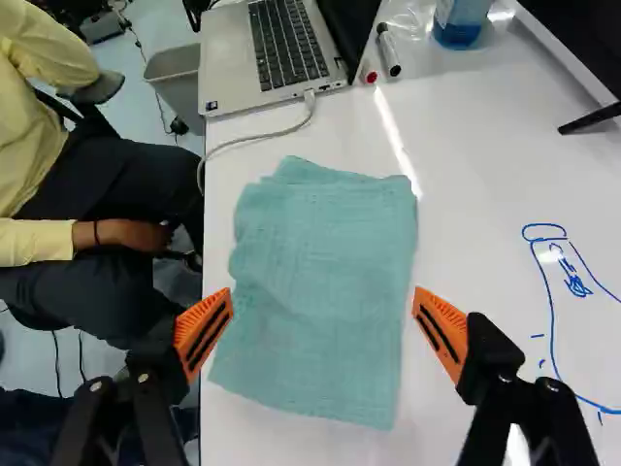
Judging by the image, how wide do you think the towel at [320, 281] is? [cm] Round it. 16 centimeters
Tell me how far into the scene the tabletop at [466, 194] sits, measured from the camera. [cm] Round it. 26 centimeters
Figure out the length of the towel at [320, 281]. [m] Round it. 0.24 meters
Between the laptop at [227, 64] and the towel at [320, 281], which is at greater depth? the laptop
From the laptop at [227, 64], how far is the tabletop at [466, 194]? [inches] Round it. 16 inches
